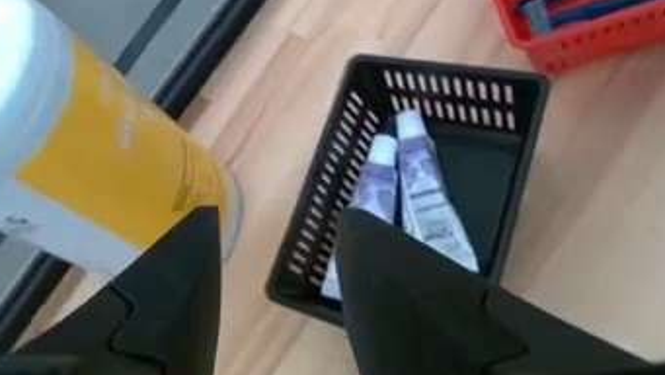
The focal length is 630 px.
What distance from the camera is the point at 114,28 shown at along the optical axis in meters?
1.788

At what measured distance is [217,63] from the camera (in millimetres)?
487

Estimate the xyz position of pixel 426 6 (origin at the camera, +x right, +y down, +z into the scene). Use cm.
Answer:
(6.4, -12.6, 44.7)

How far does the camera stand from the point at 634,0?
0.393 meters

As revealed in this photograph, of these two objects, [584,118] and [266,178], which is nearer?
[584,118]

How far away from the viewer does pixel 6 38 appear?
0.832ft

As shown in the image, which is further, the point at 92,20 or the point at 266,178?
the point at 92,20

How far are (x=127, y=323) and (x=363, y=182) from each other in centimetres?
32.2

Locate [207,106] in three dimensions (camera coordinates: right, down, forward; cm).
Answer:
(-9.7, -6.2, 47.7)

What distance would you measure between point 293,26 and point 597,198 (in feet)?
0.789

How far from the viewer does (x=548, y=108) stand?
394 millimetres

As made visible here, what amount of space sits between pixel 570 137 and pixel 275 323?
20.3 centimetres

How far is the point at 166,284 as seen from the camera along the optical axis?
7.5 cm

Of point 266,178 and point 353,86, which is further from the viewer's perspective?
point 266,178

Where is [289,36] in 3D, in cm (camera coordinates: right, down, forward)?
(-3.3, -11.5, 47.6)

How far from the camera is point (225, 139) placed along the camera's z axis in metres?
0.460

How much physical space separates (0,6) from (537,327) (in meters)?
0.275

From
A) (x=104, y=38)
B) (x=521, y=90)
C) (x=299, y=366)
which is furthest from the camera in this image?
(x=104, y=38)

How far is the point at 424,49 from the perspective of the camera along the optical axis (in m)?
0.435

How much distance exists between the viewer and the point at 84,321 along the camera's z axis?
66mm

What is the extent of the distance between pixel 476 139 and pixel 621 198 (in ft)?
0.266

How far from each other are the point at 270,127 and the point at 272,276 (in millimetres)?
138

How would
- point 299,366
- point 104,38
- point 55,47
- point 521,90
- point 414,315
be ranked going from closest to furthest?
1. point 414,315
2. point 55,47
3. point 521,90
4. point 299,366
5. point 104,38
